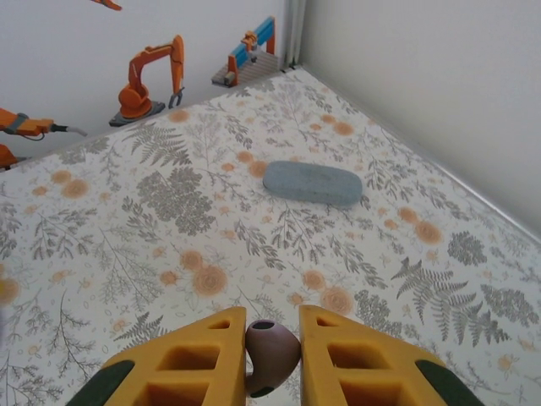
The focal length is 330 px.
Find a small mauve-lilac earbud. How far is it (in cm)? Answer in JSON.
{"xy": [272, 357], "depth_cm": 8.5}
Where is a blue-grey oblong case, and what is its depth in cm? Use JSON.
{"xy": [312, 182], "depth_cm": 52.7}
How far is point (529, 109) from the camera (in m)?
0.50
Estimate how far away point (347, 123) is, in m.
0.68
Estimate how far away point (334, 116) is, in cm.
69.3
